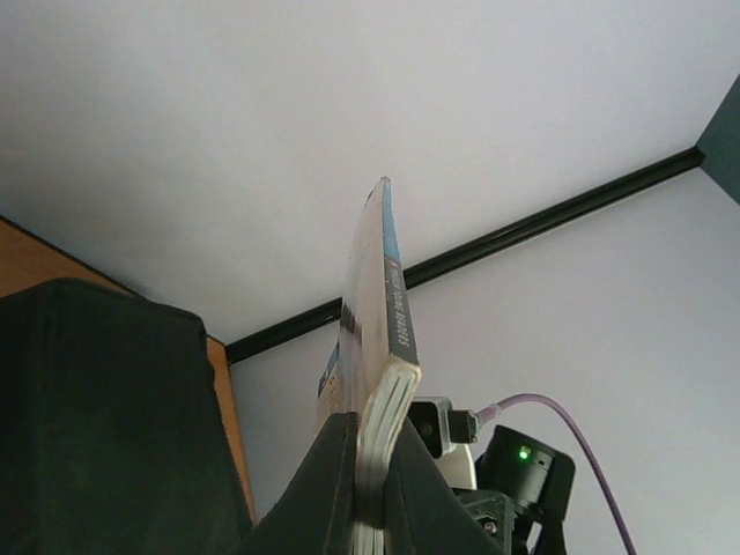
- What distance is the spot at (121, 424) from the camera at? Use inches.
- 15.6in or so.
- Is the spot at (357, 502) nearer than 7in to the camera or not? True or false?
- true
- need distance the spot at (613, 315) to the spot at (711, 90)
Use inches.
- The distance is about 14.4in.
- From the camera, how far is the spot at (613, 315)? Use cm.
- The camera is 75.1cm from the spot at (613, 315).
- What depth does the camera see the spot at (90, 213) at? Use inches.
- It's about 19.2in away.
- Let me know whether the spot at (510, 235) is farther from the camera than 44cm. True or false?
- true
